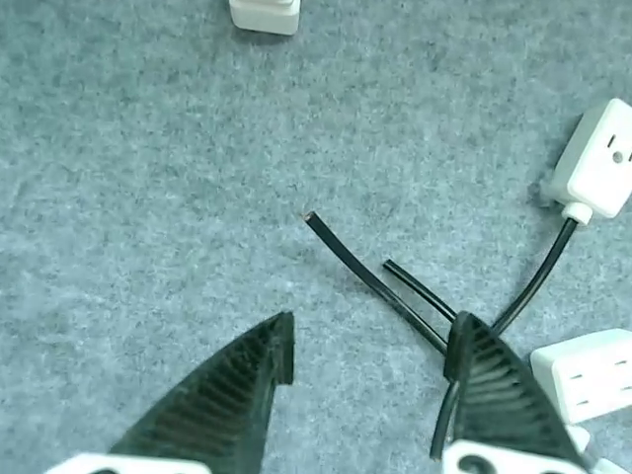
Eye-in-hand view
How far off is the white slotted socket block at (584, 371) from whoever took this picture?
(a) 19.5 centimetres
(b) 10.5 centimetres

a

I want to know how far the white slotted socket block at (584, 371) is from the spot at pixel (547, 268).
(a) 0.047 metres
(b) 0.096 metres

a

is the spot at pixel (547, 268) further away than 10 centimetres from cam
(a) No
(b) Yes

b

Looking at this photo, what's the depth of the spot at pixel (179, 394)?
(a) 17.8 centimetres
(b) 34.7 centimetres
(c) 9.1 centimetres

c

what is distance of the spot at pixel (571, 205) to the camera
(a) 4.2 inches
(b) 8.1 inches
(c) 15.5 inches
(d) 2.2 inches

b

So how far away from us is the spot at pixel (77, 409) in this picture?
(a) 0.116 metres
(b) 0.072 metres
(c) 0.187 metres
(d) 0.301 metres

c

